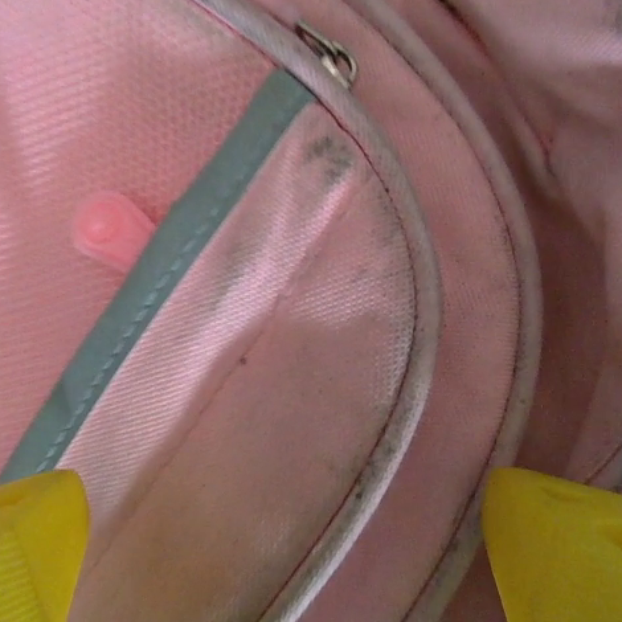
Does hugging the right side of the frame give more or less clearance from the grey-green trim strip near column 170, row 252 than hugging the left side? more
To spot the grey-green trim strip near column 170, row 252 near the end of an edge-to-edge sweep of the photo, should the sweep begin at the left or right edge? right
